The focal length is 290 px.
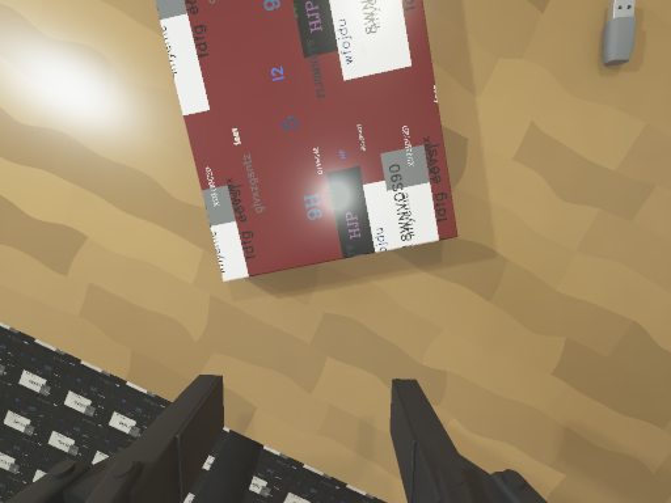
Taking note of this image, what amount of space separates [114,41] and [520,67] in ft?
0.85

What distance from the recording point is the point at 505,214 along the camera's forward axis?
7.52 inches

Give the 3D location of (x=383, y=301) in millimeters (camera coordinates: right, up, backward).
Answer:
(33, -35, -200)

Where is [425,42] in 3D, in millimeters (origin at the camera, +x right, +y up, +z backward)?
(49, 115, -158)

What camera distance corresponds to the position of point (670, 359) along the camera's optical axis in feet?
0.66

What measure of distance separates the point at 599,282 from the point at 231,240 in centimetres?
24.4

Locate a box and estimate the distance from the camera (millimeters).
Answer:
(311,127), 164 millimeters

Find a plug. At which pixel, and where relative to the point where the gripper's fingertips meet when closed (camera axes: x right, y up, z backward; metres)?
[619,33], offset (0.179, 0.193, -0.046)

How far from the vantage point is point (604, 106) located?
0.597 feet

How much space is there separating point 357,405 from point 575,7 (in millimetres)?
295

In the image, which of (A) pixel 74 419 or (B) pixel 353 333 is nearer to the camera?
(B) pixel 353 333

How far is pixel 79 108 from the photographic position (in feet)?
0.62

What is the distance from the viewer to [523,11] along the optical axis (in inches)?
6.95

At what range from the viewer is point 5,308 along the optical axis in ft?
0.68

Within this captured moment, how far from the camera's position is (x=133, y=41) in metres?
0.18

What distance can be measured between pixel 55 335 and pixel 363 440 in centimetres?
23.7

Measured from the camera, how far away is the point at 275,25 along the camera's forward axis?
6.24 inches

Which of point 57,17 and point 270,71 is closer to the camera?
point 270,71

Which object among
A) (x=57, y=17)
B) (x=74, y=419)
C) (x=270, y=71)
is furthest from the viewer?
(x=74, y=419)
